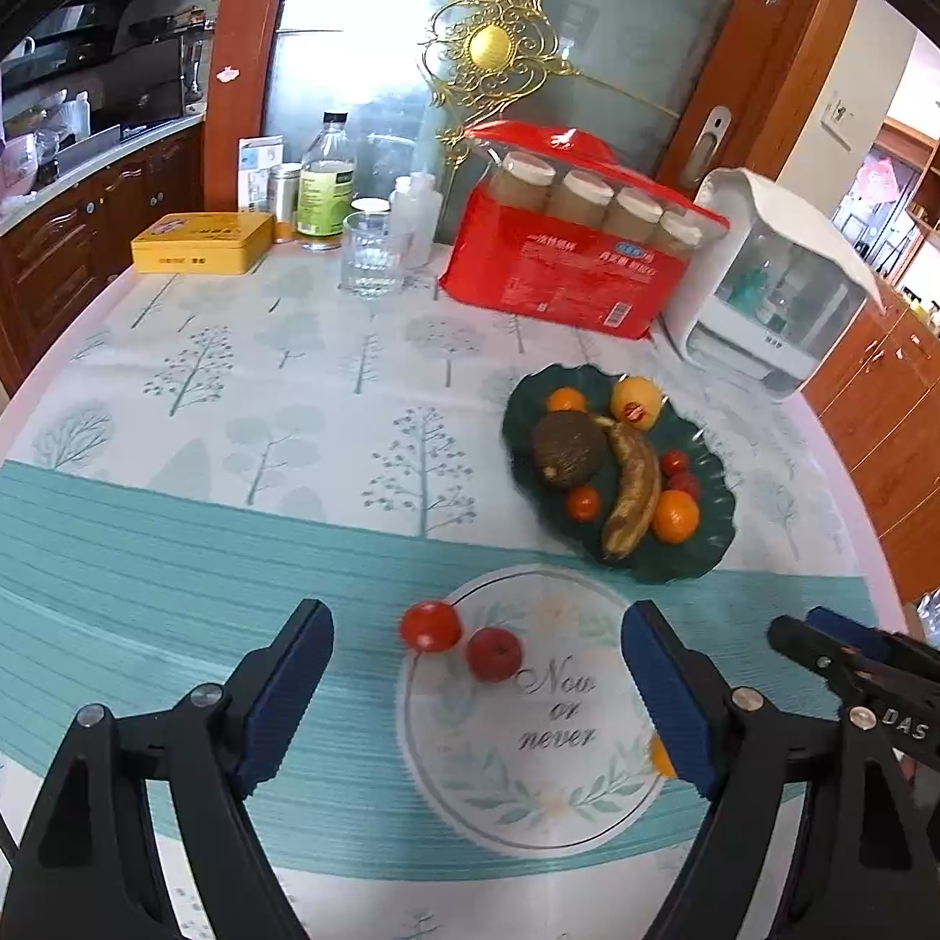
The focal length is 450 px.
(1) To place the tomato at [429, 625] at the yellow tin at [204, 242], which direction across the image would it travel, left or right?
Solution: left
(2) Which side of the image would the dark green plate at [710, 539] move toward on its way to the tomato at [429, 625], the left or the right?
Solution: left
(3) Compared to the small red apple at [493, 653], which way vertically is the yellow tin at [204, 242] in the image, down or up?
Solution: up
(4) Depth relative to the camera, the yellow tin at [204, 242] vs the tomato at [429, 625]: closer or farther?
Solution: farther
